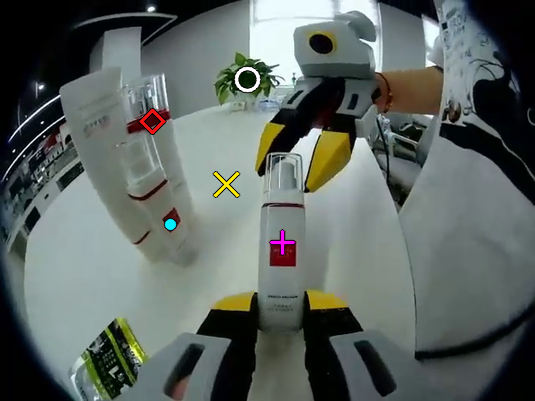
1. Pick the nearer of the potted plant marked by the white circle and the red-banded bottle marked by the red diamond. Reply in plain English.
The red-banded bottle is nearer.
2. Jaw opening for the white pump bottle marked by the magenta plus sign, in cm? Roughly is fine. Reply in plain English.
About 3 centimeters across.
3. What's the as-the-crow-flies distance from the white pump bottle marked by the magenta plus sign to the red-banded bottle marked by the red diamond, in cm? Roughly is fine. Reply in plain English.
That's roughly 14 centimeters.
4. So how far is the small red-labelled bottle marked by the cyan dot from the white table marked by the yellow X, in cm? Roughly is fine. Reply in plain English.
It comes to 15 centimeters.
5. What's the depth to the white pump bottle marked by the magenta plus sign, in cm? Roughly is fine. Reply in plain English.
About 11 centimeters from the camera.
